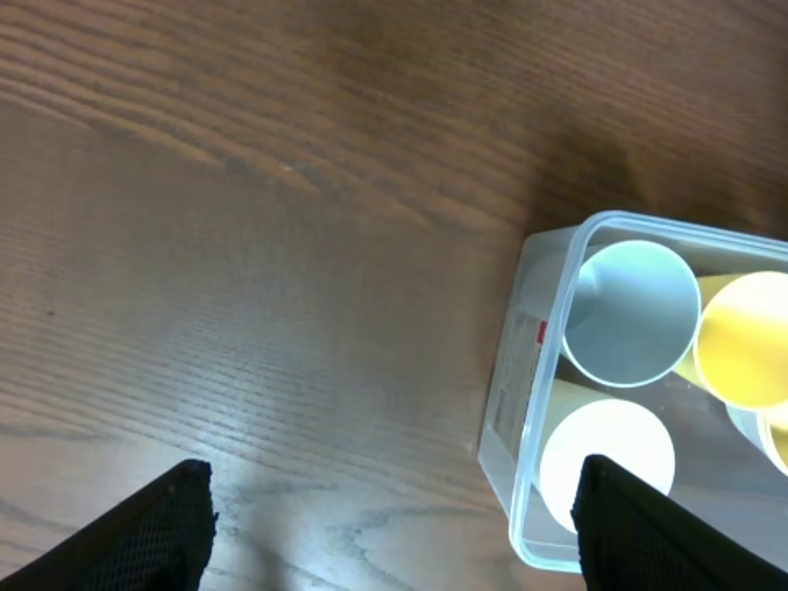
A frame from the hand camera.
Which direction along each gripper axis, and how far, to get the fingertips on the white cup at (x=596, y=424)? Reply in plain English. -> In the end effector's frame, the offset from the fingertips to the white cup at (x=596, y=424) is 112 mm right, 110 mm down and 149 mm forward.
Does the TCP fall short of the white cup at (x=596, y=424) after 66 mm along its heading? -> Yes.
